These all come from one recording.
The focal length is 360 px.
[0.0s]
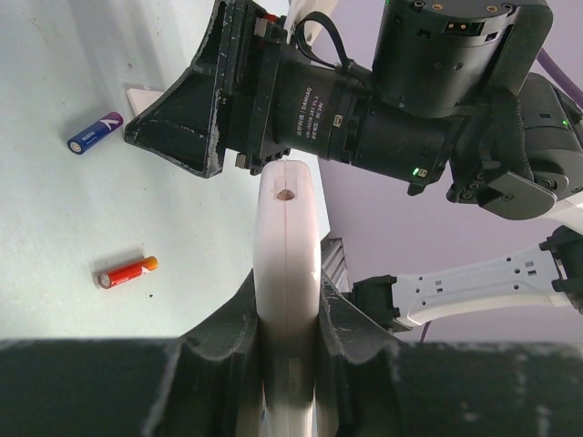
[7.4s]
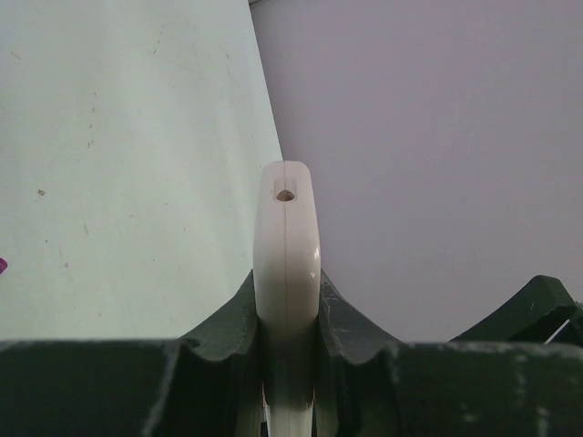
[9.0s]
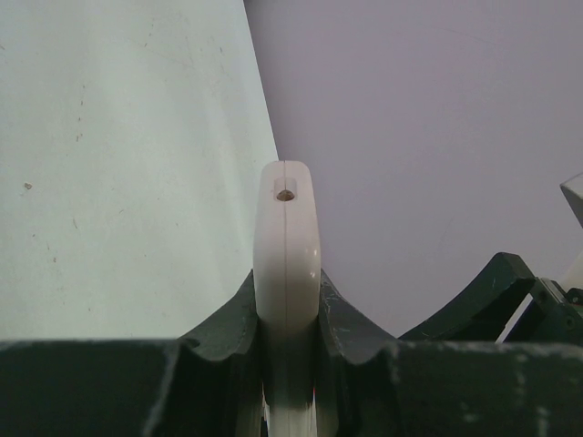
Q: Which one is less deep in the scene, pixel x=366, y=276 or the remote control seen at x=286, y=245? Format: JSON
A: {"value": "remote control seen at x=286, y=245"}
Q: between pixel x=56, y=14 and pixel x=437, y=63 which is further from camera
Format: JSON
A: {"value": "pixel x=437, y=63"}
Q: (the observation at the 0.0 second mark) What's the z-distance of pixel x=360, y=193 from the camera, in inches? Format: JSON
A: {"value_in": 32.4}
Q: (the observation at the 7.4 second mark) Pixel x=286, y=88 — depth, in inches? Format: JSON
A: {"value_in": 30.3}
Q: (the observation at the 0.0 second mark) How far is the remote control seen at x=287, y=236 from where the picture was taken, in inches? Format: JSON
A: {"value_in": 3.7}
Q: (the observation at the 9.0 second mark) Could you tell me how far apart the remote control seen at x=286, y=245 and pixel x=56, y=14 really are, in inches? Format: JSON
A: {"value_in": 11.0}
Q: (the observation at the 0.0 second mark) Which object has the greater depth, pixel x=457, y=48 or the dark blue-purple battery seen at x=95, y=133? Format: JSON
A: {"value": "dark blue-purple battery seen at x=95, y=133"}
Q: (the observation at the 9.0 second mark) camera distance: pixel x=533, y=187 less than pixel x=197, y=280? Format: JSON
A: {"value": false}
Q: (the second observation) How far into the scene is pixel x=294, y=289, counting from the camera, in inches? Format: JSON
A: {"value_in": 3.5}
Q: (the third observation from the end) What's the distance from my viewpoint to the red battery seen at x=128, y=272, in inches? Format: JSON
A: {"value_in": 8.7}
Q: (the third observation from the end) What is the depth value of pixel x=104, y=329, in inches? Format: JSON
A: {"value_in": 8.1}
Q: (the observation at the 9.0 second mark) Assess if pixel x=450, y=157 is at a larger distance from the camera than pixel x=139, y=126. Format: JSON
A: {"value": true}
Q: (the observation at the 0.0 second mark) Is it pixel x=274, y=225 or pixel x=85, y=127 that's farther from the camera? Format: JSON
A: {"value": "pixel x=85, y=127"}
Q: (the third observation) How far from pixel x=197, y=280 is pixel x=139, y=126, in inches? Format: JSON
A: {"value_in": 6.1}
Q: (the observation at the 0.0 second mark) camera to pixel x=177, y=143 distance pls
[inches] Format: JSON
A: {"value_in": 8.9}
